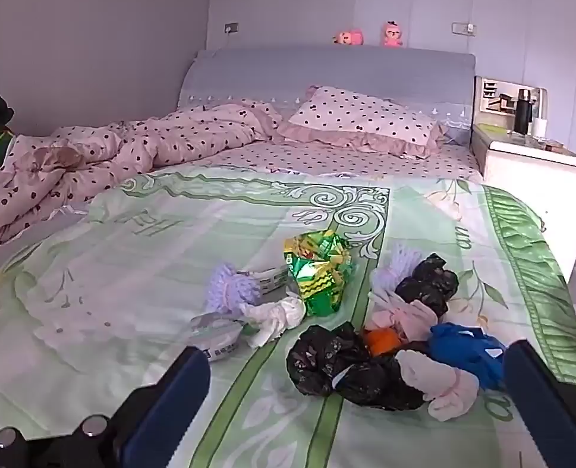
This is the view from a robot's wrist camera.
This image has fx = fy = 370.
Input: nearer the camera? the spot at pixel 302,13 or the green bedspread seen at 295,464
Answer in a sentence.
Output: The green bedspread seen at 295,464 sits closer.
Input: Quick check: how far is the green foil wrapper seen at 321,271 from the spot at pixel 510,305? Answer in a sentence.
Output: My estimate is 24.5 cm.
